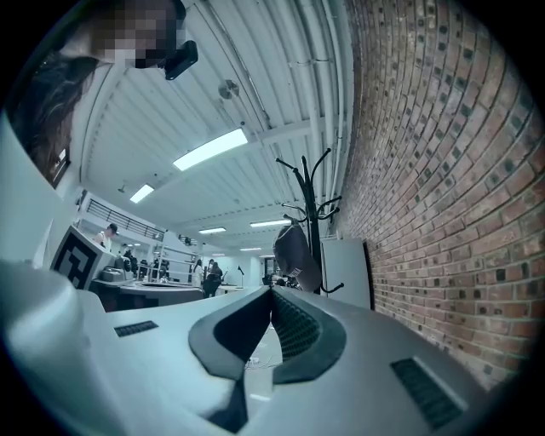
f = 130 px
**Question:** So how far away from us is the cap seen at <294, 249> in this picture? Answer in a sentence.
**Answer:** Judging by eye, the cap seen at <294, 249> is 0.47 meters from the camera.

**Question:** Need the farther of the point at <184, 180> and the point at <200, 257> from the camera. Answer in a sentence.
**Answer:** Comparing the point at <200, 257> and the point at <184, 180>, the more distant object is the point at <200, 257>.

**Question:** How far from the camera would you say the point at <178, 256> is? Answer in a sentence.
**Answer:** Along the camera's viewing axis, the point at <178, 256> is 4.07 meters out.

